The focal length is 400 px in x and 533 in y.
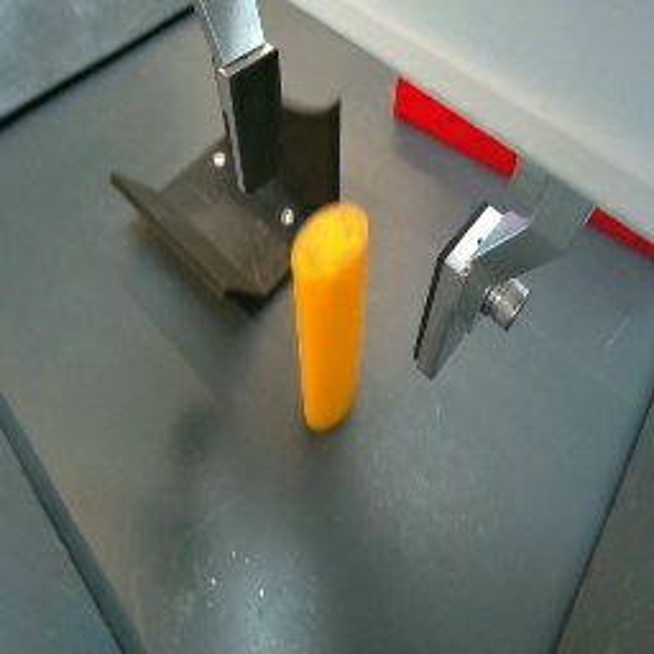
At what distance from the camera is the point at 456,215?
29.6 centimetres

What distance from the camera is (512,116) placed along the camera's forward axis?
68 mm

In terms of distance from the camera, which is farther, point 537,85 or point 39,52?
point 39,52

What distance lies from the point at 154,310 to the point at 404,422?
172mm

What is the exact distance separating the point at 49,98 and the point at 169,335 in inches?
10.42

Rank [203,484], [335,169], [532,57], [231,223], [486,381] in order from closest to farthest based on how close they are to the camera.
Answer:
[532,57]
[203,484]
[486,381]
[335,169]
[231,223]

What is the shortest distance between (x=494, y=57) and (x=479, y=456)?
7.24 inches

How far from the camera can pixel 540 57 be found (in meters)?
0.062

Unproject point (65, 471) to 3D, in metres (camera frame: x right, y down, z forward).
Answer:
(-0.142, 0.061, 0.220)

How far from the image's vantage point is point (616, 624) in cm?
16.5

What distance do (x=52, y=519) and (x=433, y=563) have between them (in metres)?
0.199

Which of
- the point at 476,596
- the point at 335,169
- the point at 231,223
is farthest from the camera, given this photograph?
the point at 231,223

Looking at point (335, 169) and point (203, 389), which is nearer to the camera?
point (203, 389)

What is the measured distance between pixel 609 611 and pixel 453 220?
19.7cm

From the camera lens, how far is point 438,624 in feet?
0.606

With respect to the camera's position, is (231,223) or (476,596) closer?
(476,596)

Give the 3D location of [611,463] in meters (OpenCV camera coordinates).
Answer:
(0.159, 0.056, 0.214)

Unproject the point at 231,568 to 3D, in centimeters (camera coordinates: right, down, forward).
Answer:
(-4.4, 9.0, 19.7)

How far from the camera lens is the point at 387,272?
0.276m

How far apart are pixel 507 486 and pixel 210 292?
0.202m

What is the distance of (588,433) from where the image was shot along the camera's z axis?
222mm

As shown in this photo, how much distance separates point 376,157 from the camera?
32.8cm

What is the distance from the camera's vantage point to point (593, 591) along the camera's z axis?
178 millimetres
